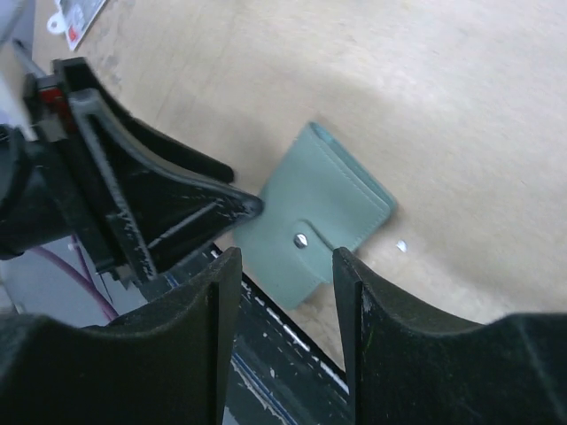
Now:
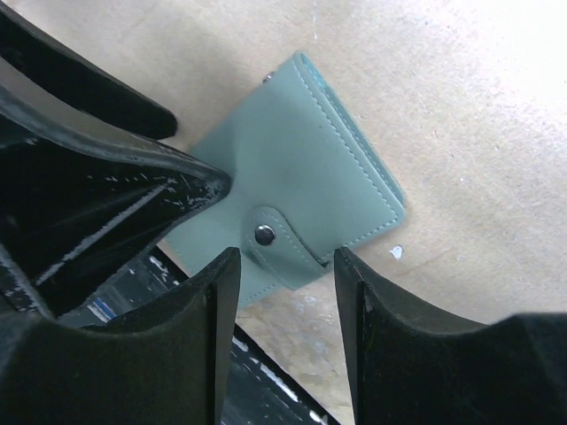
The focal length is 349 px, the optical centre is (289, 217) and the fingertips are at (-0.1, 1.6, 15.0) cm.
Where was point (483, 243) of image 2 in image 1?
[461, 226]
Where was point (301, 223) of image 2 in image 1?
[324, 229]
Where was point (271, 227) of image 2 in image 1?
[304, 234]
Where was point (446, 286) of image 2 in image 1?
[445, 266]
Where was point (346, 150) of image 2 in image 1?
[343, 176]
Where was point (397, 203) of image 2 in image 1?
[385, 205]
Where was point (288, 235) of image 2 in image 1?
[315, 239]
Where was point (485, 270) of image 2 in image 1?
[470, 248]
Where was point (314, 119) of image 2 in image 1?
[322, 157]
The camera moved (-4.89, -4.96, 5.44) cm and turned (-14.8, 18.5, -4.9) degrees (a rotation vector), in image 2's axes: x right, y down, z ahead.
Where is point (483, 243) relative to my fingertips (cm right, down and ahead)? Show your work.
Same point in image 1: (461, 226)
Lens distortion: small
Without the rotation = (461, 226) rotated by (14.8, -18.5, 4.9) degrees = (341, 146)
Shift in x = 341 - 483 = -142 px
Pixels from centre = 341 - 289 = 52 px
Depth = (focal length · move right - pixels from centre · move ahead) / shift = (349 · (-4.89) - 52 · 5.44) / (-142) = (-1706.61 - 282.88) / (-142) = -1989.49 / (-142) = 14.0 cm
Right of the camera = (x - centre x) · depth / focal length = (483 - 289) · 14.0 / 349 = 7.8 cm
Down from the camera = (y - centre y) · depth / focal length = (243 - 217) · 14.0 / 349 = 1.0 cm
From the fingertips = (right, down, depth) - fingertips = (7.8, 1.0, 14.0) - (-0.1, 1.6, 15.0) = (7.9, -0.6, -1.0) cm
Is that point where the fingertips would close? no
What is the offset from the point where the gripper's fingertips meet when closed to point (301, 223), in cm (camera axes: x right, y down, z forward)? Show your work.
Same point in image 1: (324, 229)
Lens distortion: small
Without the rotation = (324, 229) rotated by (14.8, -18.5, 4.9) degrees = (212, 134)
Shift in x = 212 - 301 = -89 px
Pixels from centre = 212 - 289 = -77 px
Depth = (focal length · move right - pixels from centre · move ahead) / shift = (349 · (-4.89) - (-77) · 5.44) / (-89) = (-1706.61 - (-418.88)) / (-89) = -1287.73 / (-89) = 14.5 cm
Right of the camera = (x - centre x) · depth / focal length = (301 - 289) · 14.5 / 349 = 0.5 cm
Down from the camera = (y - centre y) · depth / focal length = (223 - 217) · 14.5 / 349 = 0.2 cm
From the fingertips = (right, down, depth) - fingertips = (0.5, 0.2, 14.5) - (-0.1, 1.6, 15.0) = (0.6, -1.4, -0.5) cm
Is that point where the fingertips would close? maybe
